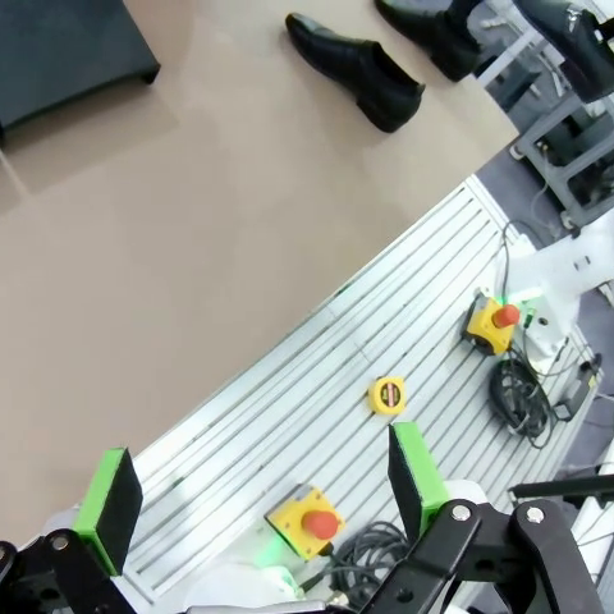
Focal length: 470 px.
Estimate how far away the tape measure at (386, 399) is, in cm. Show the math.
Actual span: about 5.6 cm
Edges: (386, 377), (386, 413)
Span in the image = 413 - 377 = 36 px
Distance from the camera = focal length * actual span / span in the image = 470 * 5.6 / 36 = 73.1 cm
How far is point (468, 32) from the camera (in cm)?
75.4
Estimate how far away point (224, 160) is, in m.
0.58
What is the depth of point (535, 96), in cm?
264.4
